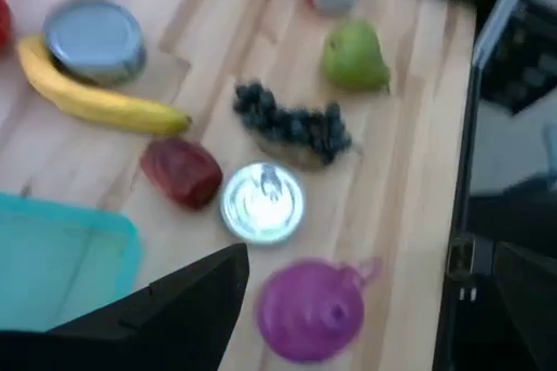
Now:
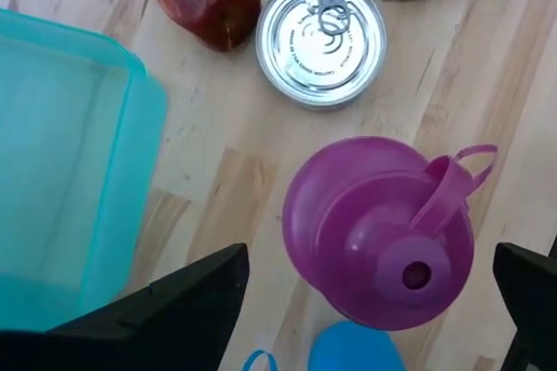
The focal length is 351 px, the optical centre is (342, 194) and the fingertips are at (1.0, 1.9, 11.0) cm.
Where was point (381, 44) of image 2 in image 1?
[303, 201]
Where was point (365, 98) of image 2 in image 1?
[294, 234]
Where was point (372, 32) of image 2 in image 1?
[297, 194]
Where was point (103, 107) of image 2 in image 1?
[92, 261]
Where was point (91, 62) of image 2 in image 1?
[87, 227]
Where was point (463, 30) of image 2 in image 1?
[354, 188]
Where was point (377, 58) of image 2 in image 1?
[301, 210]
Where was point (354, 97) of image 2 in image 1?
[288, 235]
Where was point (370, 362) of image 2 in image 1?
out of view
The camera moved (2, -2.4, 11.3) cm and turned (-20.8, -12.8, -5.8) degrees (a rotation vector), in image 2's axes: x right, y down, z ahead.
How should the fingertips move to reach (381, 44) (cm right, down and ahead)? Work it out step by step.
Same point in image 1: (303, 201)
Lens distortion: small
With the camera's turn undone = (303, 201) rotated by (20.8, 12.8, 5.8) degrees = (389, 68)
Shift in y = 68 - 44 = 24 px
Pixels from centre = 68 - 194 = -126 px
Depth = (focal length * move down - pixels from centre * move ahead) / shift = (351 * (-2.4) - (-126) * 11.3) / 24 = (-842.4 - (-1423.8)) / 24 = 581.4 / 24 = 24.2 cm
Right of the camera = (x - centre x) * depth / focal length = (381 - 342) * 24.2 / 351 = 2.7 cm
Down from the camera = (y - centre y) * depth / focal length = (44 - 194) * 24.2 / 351 = -10.3 cm
Offset = (right, down, depth) - fingertips = (2.7, -10.3, 24.2) - (1.0, 1.9, 11.0) = (1.7, -12.2, 13.2) cm
Is that point where the fingertips would close? no
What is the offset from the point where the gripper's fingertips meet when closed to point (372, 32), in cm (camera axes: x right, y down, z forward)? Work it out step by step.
Same point in image 1: (297, 194)
Lens distortion: small
With the camera's turn undone = (297, 194) rotated by (20.8, 12.8, 5.8) degrees = (383, 60)
Shift in y = 60 - 32 = 28 px
Pixels from centre = 60 - 194 = -134 px
Depth = (focal length * move down - pixels from centre * move ahead) / shift = (351 * (-2.4) - (-134) * 11.3) / 28 = (-842.4 - (-1514.2)) / 28 = 671.8 / 28 = 24.0 cm
Right of the camera = (x - centre x) * depth / focal length = (372 - 342) * 24.0 / 351 = 2.1 cm
Down from the camera = (y - centre y) * depth / focal length = (32 - 194) * 24.0 / 351 = -11.1 cm
Offset = (right, down, depth) - fingertips = (2.1, -11.1, 24.0) - (1.0, 1.9, 11.0) = (1.1, -13.0, 13.0) cm
Is that point where the fingertips would close? no
